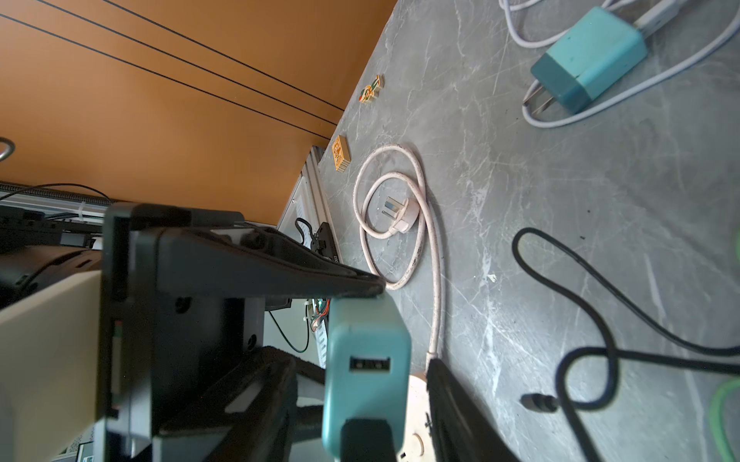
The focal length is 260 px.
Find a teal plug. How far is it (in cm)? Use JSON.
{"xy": [367, 360], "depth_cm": 7.8}
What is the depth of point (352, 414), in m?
0.077
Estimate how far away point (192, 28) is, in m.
0.414
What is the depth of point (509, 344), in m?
0.200
